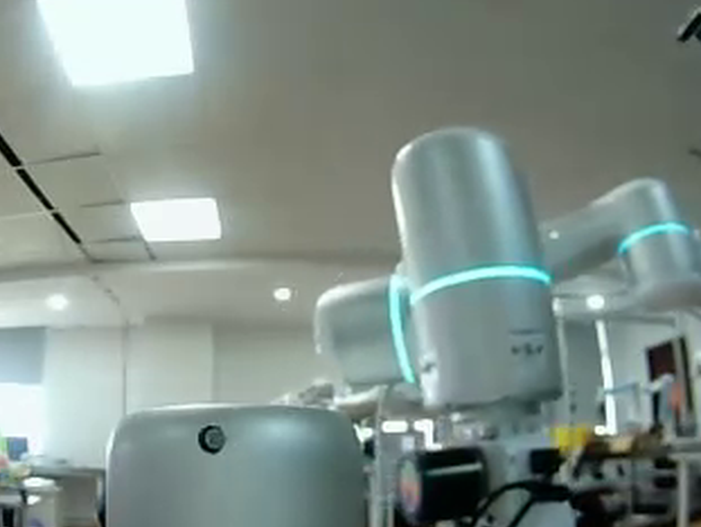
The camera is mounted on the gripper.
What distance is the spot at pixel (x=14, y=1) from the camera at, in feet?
4.5

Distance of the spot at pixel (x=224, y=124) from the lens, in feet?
8.2

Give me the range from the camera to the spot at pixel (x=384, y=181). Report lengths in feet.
10.6

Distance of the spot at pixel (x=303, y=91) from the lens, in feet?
7.6

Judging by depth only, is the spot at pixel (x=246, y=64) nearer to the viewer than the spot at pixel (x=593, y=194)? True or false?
True

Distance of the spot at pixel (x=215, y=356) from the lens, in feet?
15.4

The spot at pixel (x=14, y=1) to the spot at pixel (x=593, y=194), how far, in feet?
12.5

